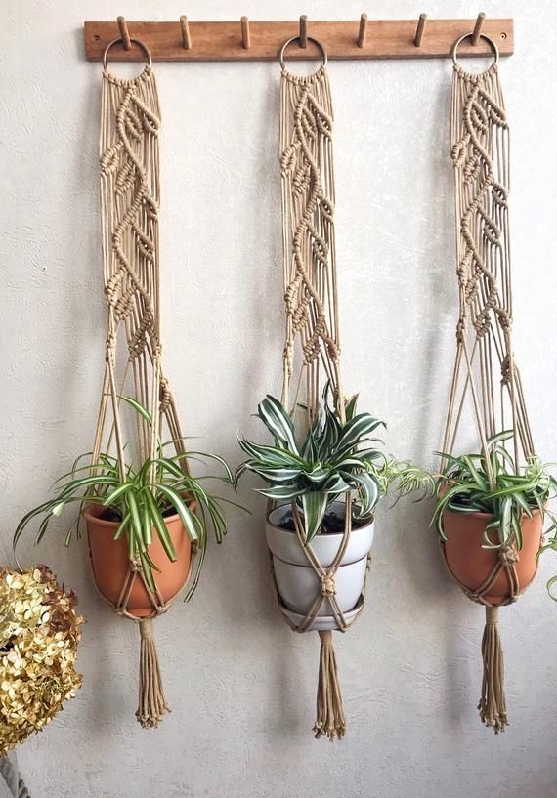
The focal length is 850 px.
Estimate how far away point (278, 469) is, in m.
1.025
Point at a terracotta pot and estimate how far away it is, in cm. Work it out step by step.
Location: (119, 562)
Edge pixels: (89, 544), (187, 578)
Size in pixels = sqrt((187 - 89)^2 + (578 - 544)^2) = 104 px
Physical size ≈ 12.8 cm
Depth = focal length * physical size / size in pixels = 850 * 12.8 / 104 = 104.6 cm
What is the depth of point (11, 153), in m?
1.103
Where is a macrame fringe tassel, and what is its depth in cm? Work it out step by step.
Location: (492, 675)
Edge pixels: (491, 607), (495, 734)
Size in pixels = sqrt((495 - 491)^2 + (734 - 607)^2) = 127 px
Physical size ≈ 17.0 cm
Depth = focal length * physical size / size in pixels = 850 * 17.0 / 127 = 113.8 cm
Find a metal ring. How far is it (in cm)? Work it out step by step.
Location: (121, 40)
Edge pixels: (103, 53), (149, 51)
Size in pixels = sqrt((149 - 103)^2 + (53 - 51)^2) = 46 px
Physical size ≈ 6.0 cm
Depth = focal length * physical size / size in pixels = 850 * 6.0 / 46 = 110.9 cm
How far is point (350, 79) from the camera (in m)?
1.112
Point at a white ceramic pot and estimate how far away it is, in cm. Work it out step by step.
Location: (325, 552)
Edge pixels: (267, 541), (363, 586)
Size in pixels = sqrt((363 - 267)^2 + (586 - 541)^2) = 106 px
Physical size ≈ 13.1 cm
Depth = focal length * physical size / size in pixels = 850 * 13.1 / 106 = 105.0 cm
